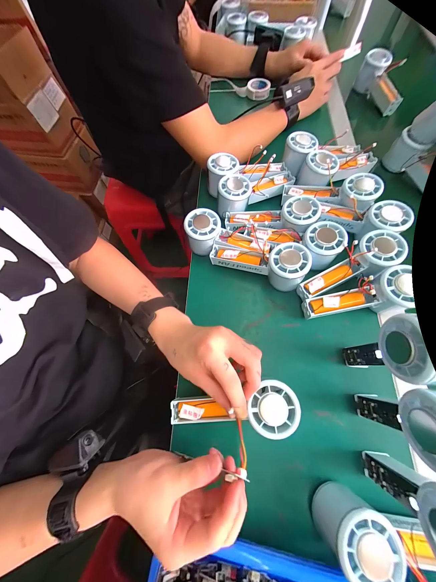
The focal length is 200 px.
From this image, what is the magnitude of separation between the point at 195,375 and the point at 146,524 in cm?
13.0

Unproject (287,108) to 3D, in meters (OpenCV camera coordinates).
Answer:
(0.143, -0.374, 0.413)

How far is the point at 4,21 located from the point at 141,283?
1.076m

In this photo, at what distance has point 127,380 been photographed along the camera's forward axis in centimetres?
33.7

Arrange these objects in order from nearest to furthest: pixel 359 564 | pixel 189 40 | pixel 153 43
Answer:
pixel 359 564 < pixel 153 43 < pixel 189 40

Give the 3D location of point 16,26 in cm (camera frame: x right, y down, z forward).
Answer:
(-63.2, -82.8, 63.4)

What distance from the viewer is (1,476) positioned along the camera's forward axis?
264mm

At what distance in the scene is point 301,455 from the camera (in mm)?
254

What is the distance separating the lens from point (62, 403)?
0.954 feet

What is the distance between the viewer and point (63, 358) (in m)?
0.277

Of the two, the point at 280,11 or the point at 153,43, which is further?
the point at 280,11

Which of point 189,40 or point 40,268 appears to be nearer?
point 40,268

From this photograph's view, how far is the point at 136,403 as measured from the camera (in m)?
0.334

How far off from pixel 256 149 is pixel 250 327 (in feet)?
1.058

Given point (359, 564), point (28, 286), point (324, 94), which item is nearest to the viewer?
point (359, 564)

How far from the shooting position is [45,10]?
0.306 m

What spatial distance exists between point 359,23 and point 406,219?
919 mm

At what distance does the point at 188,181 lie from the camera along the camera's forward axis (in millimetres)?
539

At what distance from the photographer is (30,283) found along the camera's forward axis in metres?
0.247

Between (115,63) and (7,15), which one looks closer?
(115,63)

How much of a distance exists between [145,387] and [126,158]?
1.680ft

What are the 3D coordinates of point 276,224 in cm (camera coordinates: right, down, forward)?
(9.7, -11.0, 33.5)

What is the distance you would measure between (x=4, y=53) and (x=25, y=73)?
52 mm
